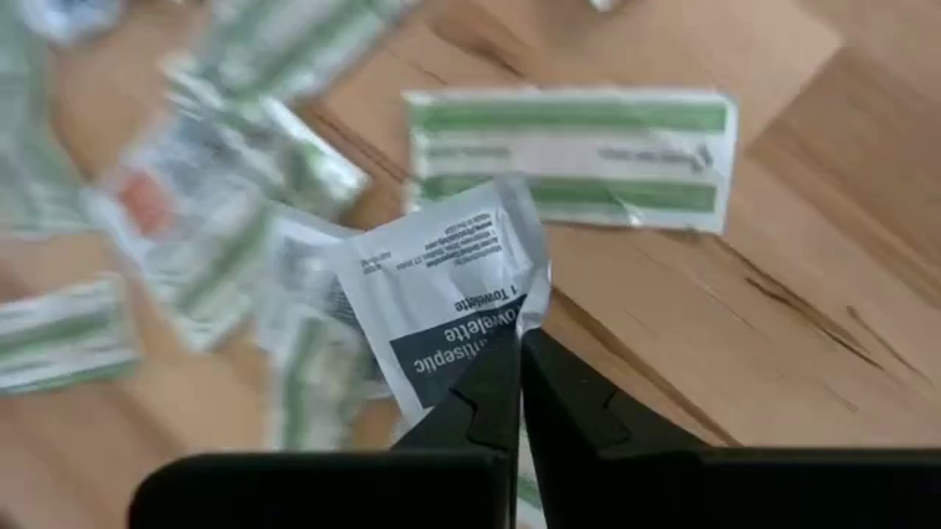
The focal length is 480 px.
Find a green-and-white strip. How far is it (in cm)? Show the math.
Position in the image: (66, 332)
Edges: (50, 294), (72, 382)
Size in the image = √((72 - 50)² + (382 - 294)²) = 91 px
Real size ≈ 3.3 cm
Distance = focal length · real size / size in the image = 480 · 3.3 / 91 = 17.4 cm
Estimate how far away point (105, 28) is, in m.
0.148
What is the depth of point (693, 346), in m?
0.122
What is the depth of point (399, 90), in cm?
13.1
